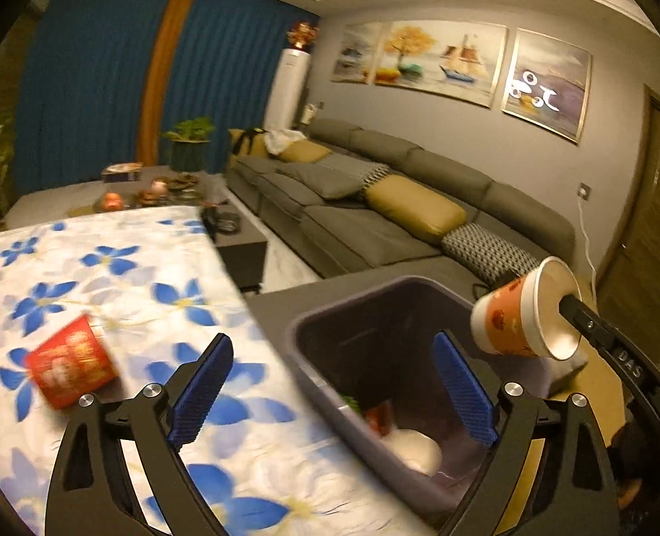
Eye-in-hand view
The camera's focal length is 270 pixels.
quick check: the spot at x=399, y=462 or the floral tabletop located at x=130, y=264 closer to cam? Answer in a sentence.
Between the spot at x=399, y=462 and the floral tabletop located at x=130, y=264, the one that comes first in depth is the spot at x=399, y=462.

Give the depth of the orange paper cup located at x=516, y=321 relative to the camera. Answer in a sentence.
From the lens, the orange paper cup located at x=516, y=321 is about 14 centimetres away.

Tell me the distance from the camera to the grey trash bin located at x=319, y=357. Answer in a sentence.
The estimated depth of the grey trash bin located at x=319, y=357 from the camera is 28 centimetres.

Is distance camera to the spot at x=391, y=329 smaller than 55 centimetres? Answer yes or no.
yes

